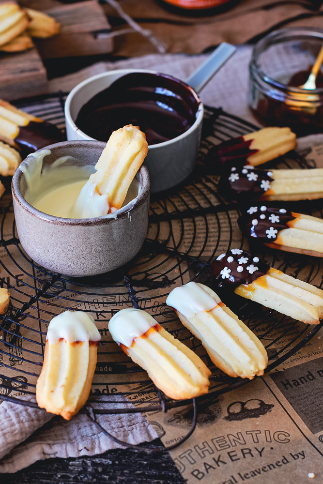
Q1. I need the width of the white ceramic saucepan located at (163, 153). A rough figure will do.
A1. 10 cm

Q2. I need the width of the saucepan with melted dark chocolate located at (145, 112). A rough figure will do.
A2. 10 cm

Q3. I need the width of the white chocolate dipped cookie located at (68, 364). A rough figure will do.
A3. 3 cm

Q4. I need the width of the speckled stoneware bowl located at (81, 234). A rough figure will do.
A4. 8 cm

